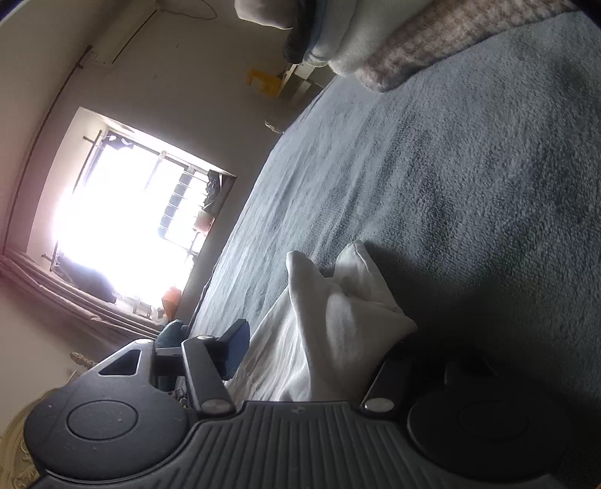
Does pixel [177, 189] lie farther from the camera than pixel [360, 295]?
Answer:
yes
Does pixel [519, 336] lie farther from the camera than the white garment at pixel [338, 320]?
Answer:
no
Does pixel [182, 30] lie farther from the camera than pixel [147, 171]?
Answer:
no
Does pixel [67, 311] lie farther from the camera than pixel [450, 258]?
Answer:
yes
